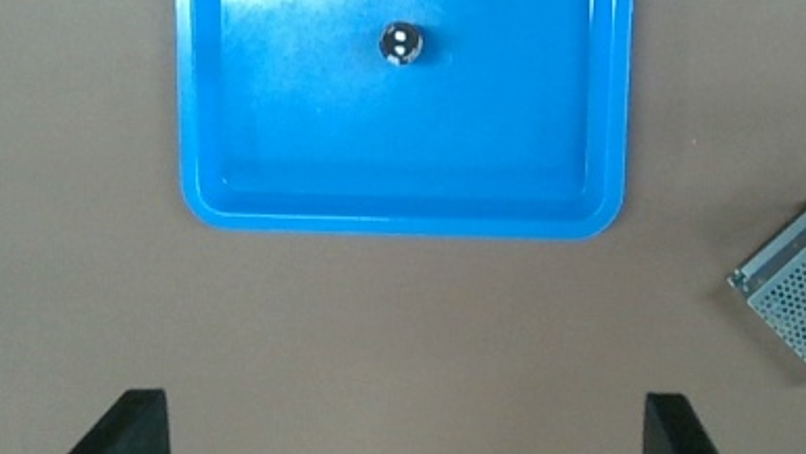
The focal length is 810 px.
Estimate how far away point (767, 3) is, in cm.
60.8
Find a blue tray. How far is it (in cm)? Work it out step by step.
Pixel: (265, 146)
Opposite edges: (178, 56), (630, 56)
Size in the image = 630 − 178 = 452 px
True size ≈ 33.5 cm
Depth = focal length × true size ÷ size in the image = 810 × 33.5 ÷ 452 = 60.0 cm
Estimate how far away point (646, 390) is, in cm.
65.2
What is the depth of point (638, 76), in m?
0.62
